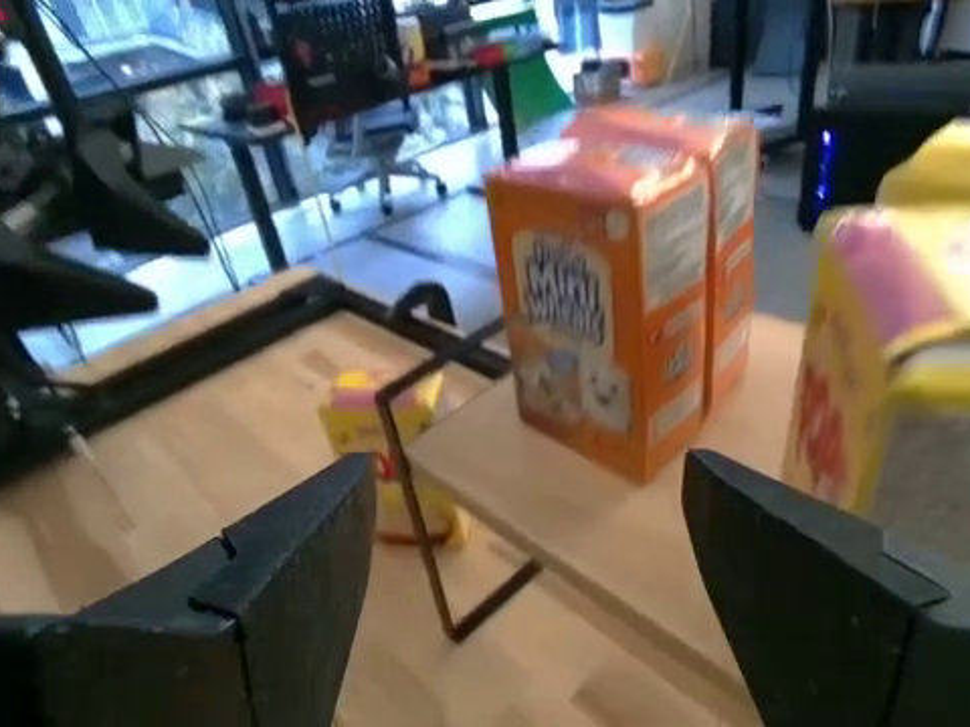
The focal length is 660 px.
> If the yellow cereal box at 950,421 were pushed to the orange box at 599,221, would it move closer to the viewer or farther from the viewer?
farther
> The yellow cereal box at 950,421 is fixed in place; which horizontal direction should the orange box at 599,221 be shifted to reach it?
right
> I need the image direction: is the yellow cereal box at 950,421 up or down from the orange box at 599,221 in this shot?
down
